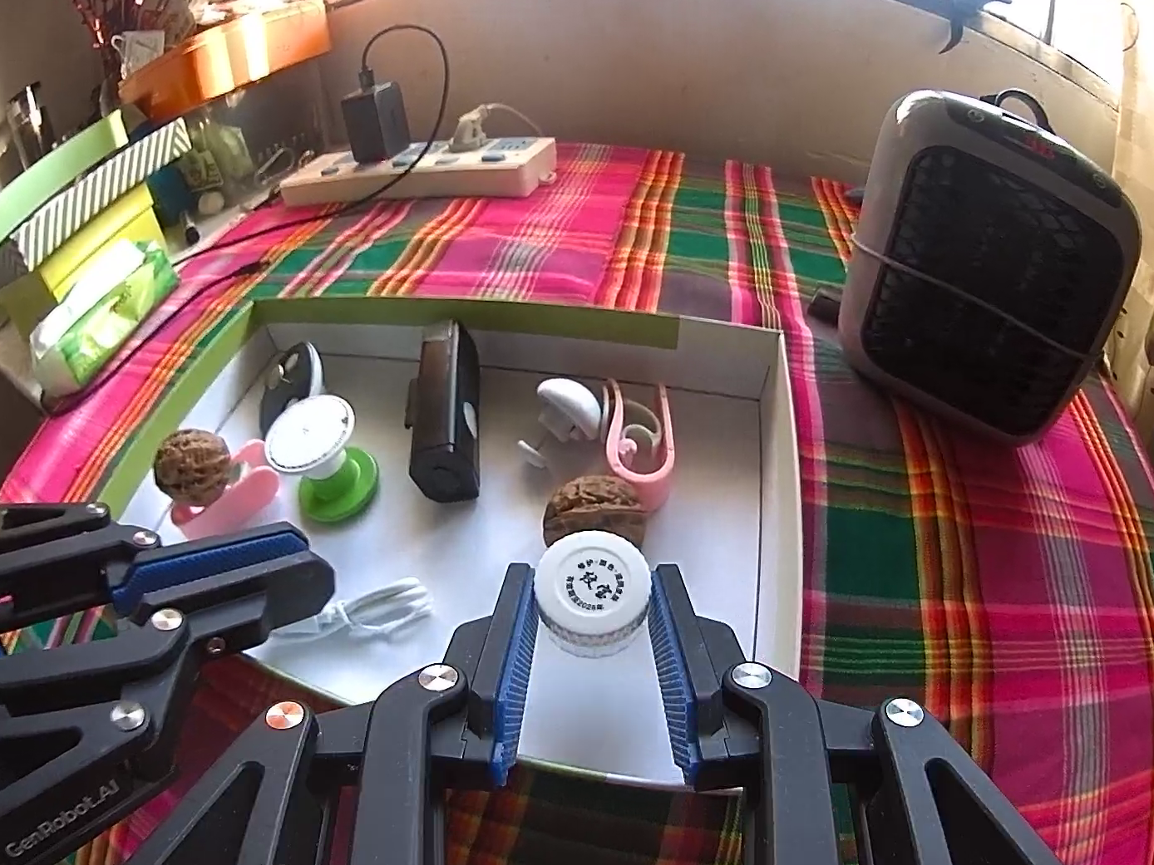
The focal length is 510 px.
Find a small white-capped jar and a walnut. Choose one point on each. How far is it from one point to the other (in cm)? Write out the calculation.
Small white-capped jar: at (592, 592), depth ≈ 11.0 cm
Walnut: at (592, 505), depth ≈ 14.1 cm
Difference across the image ≈ 1.6 cm
Depth difference = 14.1 - 11.0 = 3.1 cm
Total distance = √(difference across the image² + depth difference²) = √(1.6² + 3.1²) = 3.5 cm
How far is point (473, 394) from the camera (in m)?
0.181
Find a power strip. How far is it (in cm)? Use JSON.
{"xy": [426, 173], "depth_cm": 33.2}
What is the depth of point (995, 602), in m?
0.135
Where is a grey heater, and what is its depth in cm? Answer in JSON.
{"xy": [991, 268], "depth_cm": 13.1}
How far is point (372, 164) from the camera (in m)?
0.353
